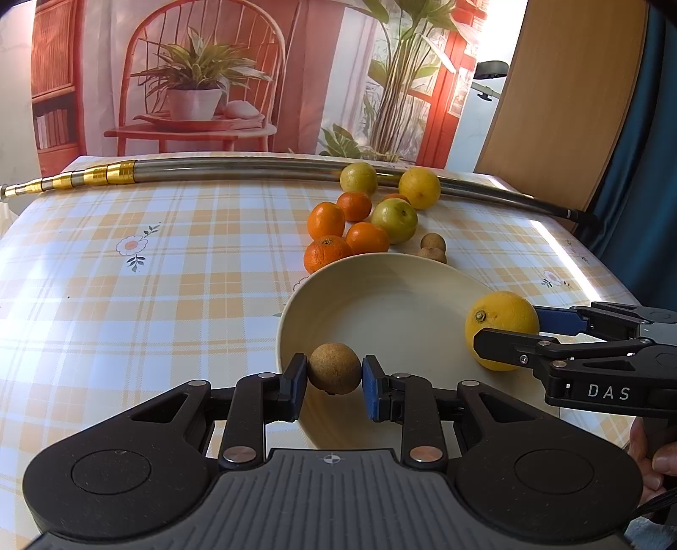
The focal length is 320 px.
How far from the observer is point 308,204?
13.57 inches

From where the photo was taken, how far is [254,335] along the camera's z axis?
199 millimetres

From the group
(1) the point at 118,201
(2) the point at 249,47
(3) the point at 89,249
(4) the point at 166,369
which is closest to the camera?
(4) the point at 166,369

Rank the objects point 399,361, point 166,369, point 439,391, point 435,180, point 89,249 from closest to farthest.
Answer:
point 439,391 → point 166,369 → point 399,361 → point 89,249 → point 435,180

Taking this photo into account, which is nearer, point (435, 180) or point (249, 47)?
point (435, 180)

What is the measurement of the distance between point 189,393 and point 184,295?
0.145 metres

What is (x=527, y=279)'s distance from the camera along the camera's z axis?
323mm

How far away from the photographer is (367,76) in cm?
70.1

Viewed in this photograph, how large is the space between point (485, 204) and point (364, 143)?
0.472m

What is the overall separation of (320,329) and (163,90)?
815 millimetres

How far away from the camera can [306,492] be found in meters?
0.049

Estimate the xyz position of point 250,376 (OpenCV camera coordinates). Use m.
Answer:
(-0.027, 0.031, 0.101)

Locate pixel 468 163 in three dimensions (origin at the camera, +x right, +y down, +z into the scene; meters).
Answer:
(0.473, -0.421, 0.967)

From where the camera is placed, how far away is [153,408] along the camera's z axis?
2.93 inches

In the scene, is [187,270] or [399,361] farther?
[187,270]

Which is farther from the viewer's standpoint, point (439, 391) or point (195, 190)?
point (195, 190)

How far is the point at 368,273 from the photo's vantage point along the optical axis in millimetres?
232

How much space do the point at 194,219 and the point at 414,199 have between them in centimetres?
25.9

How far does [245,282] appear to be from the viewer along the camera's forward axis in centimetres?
23.5

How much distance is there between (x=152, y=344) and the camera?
6.97 inches

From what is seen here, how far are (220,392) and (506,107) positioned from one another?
88.4 centimetres

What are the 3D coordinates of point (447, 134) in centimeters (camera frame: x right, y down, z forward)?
(35.2, -45.9, 84.4)

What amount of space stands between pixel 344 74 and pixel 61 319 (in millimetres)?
810
